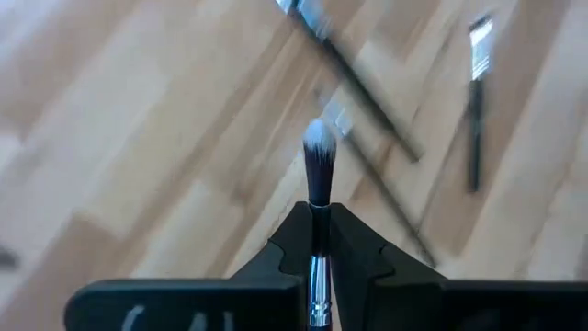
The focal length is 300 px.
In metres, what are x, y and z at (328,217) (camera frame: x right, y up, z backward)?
(0.010, -0.016, -0.095)

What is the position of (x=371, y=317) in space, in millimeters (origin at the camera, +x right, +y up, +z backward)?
(15, -30, -60)

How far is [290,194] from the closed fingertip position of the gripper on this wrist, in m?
0.073

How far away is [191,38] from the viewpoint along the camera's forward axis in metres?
0.180

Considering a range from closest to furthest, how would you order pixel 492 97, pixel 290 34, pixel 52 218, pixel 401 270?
pixel 401 270, pixel 52 218, pixel 290 34, pixel 492 97

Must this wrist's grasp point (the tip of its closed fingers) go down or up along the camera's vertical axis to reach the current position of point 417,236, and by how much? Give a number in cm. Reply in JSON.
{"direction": "down", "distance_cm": 2.5}

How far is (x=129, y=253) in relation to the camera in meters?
0.163

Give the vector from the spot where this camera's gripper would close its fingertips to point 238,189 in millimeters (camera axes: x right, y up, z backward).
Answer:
(-44, 6, -67)

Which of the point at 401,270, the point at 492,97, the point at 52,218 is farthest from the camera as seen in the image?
the point at 492,97

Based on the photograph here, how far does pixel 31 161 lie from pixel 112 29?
86mm

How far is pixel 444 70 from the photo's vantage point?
209 millimetres

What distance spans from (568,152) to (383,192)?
152 millimetres

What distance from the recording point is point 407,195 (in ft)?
0.638

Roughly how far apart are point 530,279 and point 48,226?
0.302 metres

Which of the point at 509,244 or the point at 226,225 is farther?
the point at 509,244

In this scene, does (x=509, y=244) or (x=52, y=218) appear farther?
(x=509, y=244)

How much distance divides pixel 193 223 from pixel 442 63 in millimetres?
197

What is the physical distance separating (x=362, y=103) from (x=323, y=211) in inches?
4.62

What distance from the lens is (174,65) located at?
0.177 metres

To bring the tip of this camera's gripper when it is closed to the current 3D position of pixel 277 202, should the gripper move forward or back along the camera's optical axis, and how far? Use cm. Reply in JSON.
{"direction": "forward", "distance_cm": 7.0}

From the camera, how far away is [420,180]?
19.7cm

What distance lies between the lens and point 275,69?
0.188 meters

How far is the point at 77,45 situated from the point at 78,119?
0.143ft

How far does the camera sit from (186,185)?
172 mm

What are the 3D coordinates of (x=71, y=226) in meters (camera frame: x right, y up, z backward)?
(-0.121, -0.031, -0.159)

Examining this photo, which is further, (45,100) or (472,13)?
(472,13)

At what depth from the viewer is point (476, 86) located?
0.694 ft
